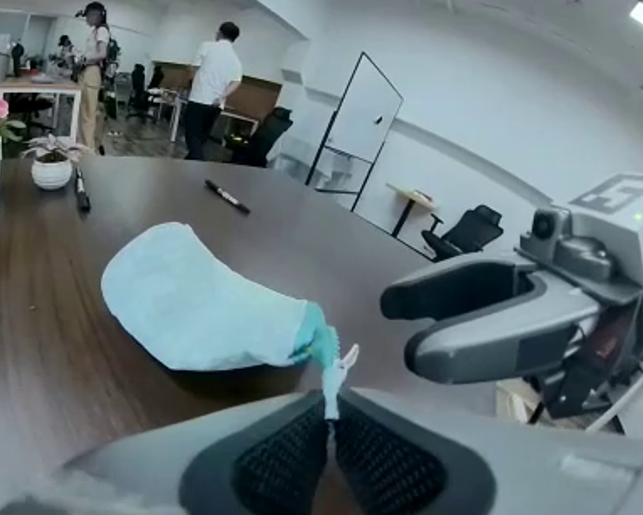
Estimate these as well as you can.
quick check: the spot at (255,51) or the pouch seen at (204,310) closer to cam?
pouch seen at (204,310)
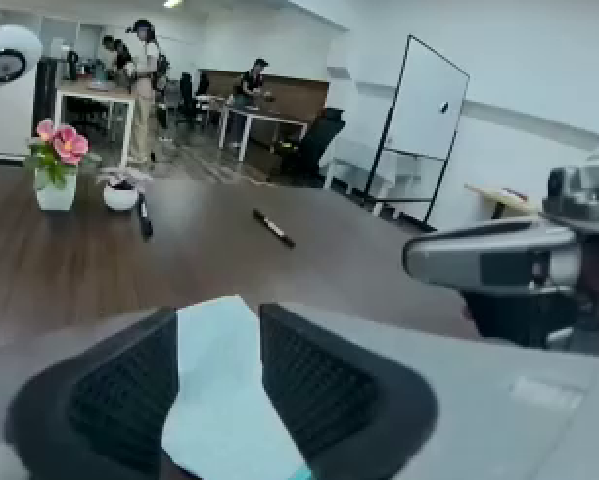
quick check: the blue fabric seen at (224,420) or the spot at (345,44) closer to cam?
blue fabric seen at (224,420)
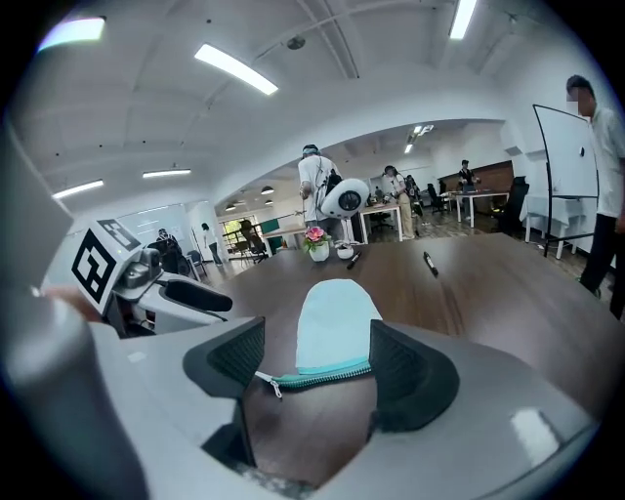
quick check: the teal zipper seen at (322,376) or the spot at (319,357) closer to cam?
teal zipper seen at (322,376)
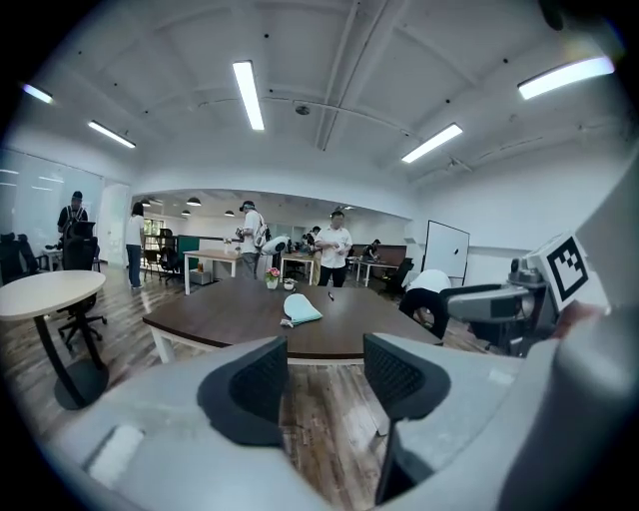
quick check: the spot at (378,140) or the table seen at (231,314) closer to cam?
table seen at (231,314)
